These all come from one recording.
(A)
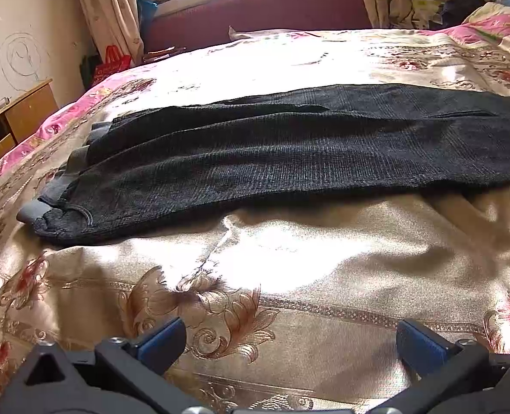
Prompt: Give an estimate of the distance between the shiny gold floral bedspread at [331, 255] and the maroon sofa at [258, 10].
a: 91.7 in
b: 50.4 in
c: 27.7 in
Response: a

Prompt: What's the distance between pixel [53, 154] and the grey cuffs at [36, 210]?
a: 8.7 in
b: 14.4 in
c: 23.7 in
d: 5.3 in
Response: a

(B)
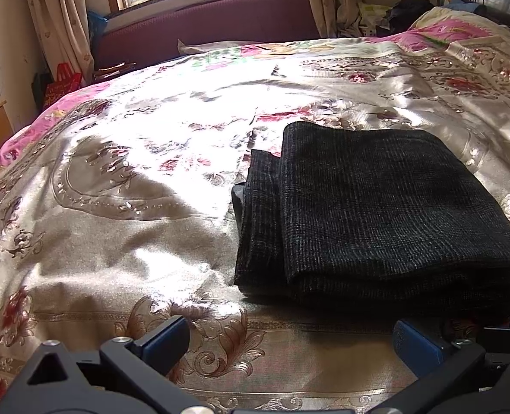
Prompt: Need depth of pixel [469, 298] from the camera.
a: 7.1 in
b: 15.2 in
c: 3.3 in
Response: a

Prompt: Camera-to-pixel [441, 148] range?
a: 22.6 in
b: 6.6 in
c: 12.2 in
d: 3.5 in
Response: c

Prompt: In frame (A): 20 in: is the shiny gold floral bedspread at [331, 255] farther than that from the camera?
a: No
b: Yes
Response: a

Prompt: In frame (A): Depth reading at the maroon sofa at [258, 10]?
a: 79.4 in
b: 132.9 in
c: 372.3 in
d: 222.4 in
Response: a

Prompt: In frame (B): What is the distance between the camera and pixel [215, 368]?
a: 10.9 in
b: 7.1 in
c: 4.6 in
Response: b

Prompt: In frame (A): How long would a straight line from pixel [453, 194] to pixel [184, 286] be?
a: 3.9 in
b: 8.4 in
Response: b

